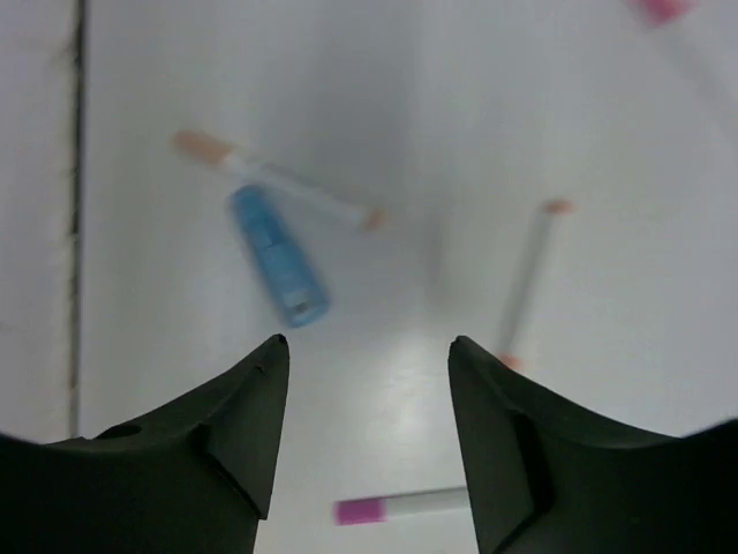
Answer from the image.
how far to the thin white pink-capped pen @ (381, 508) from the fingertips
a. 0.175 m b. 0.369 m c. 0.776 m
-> a
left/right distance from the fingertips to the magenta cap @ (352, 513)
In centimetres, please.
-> 1.3 cm left
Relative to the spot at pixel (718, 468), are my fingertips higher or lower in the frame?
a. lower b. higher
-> b
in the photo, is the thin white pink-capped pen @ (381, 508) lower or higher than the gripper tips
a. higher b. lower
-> b
